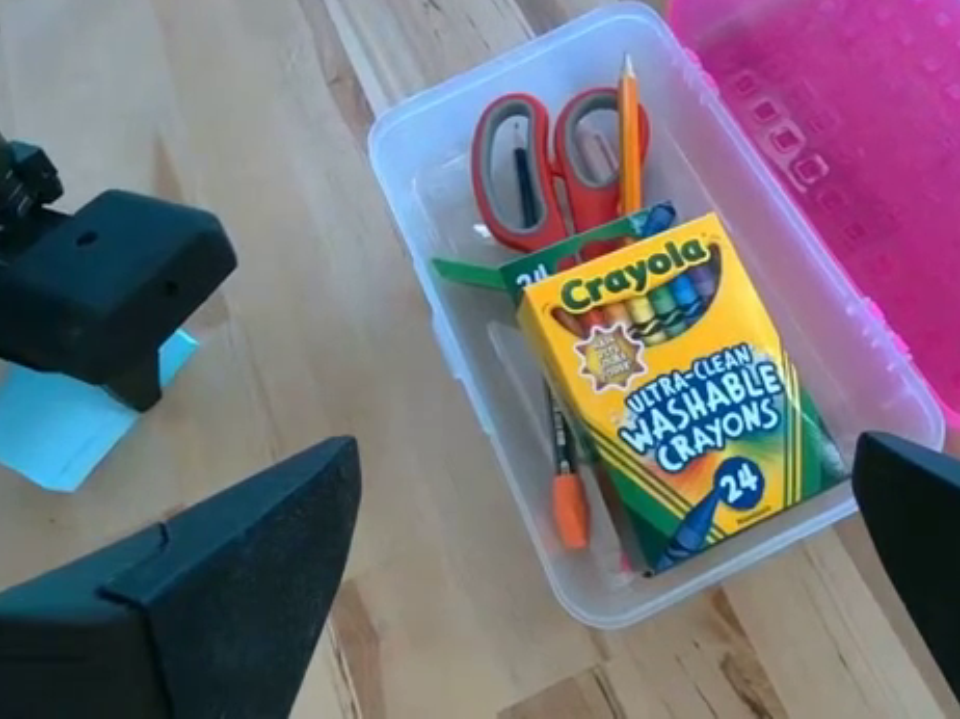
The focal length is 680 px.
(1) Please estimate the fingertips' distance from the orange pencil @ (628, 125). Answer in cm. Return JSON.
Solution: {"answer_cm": 19.3}
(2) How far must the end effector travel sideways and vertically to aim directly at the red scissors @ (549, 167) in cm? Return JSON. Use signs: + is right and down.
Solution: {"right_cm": -1.1, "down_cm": -2.8}
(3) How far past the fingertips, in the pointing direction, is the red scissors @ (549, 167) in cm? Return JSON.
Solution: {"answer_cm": 18.9}
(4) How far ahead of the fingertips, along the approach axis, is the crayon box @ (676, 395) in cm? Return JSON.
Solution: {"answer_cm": 9.2}
